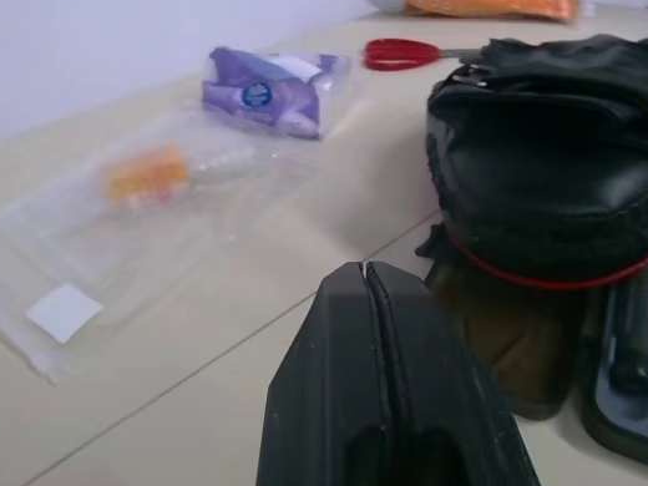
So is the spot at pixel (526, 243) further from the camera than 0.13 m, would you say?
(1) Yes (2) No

(1) Yes

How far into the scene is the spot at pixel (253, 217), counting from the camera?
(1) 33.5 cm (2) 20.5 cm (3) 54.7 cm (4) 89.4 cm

(1) 33.5 cm

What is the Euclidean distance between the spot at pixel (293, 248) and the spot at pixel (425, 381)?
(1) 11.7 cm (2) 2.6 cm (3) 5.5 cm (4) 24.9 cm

(4) 24.9 cm

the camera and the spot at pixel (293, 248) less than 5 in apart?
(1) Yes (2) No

(2) No

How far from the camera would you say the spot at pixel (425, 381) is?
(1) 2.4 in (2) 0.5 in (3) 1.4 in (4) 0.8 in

(1) 2.4 in

